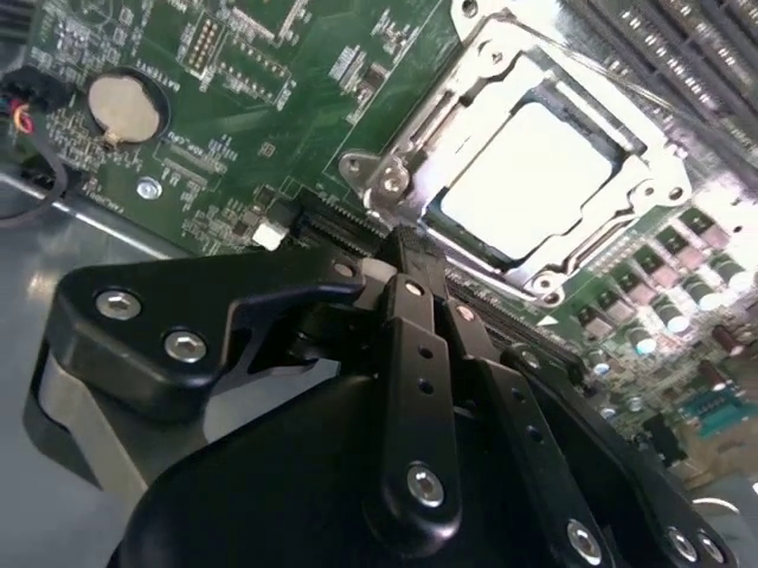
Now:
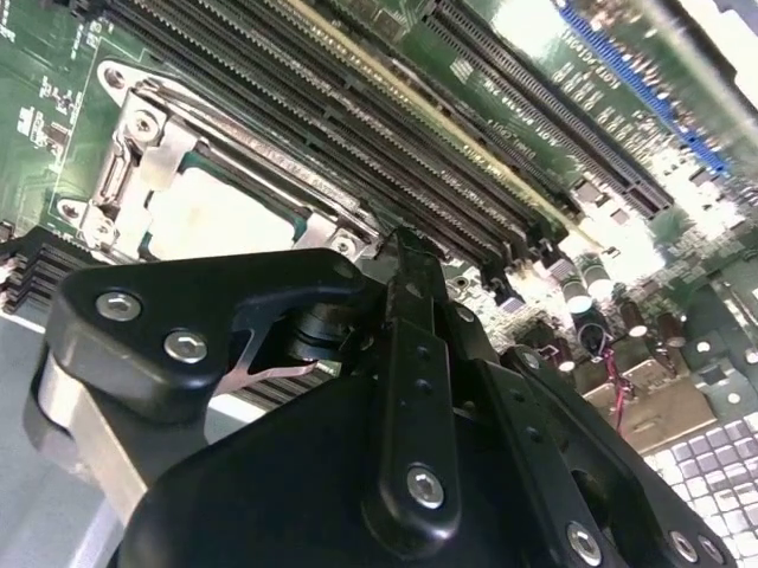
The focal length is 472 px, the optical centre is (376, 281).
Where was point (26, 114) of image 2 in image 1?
[348, 54]
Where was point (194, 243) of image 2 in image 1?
[496, 193]
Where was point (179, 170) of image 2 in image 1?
[514, 109]
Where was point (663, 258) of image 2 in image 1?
out of view
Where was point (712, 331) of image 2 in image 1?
out of view
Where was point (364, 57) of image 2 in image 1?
out of view
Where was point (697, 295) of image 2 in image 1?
out of view
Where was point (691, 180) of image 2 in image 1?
out of view
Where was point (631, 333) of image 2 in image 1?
out of view
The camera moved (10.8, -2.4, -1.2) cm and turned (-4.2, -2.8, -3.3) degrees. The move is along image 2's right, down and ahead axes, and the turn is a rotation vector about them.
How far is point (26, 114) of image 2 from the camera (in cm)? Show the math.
Match in image 1: (348, 54)
Lens distortion: small
With the camera's turn undone = (348, 54) rotated by (4.2, 2.8, 3.3) degrees = (385, 9)
Parallax in x = 385 - 26 = 359 px
Pixels from centre = 385 - 376 = 9 px
Depth = (focal length * move right - pixels from centre * move ahead) / parallax = (472 * 10.8 - 9 * (-1.2)) / 359 = (5097.6 - (-10.8)) / 359 = 5108.4 / 359 = 14.2 cm
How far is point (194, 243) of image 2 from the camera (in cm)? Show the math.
Match in image 1: (496, 193)
Lens distortion: small
With the camera's turn undone = (496, 193) rotated by (4.2, 2.8, 3.3) degrees = (529, 163)
Parallax in x = 529 - 194 = 335 px
Pixels from centre = 529 - 376 = 153 px
Depth = (focal length * move right - pixels from centre * move ahead) / parallax = (472 * 10.8 - 153 * (-1.2)) / 335 = (5097.6 - (-183.6)) / 335 = 5281.2 / 335 = 15.8 cm
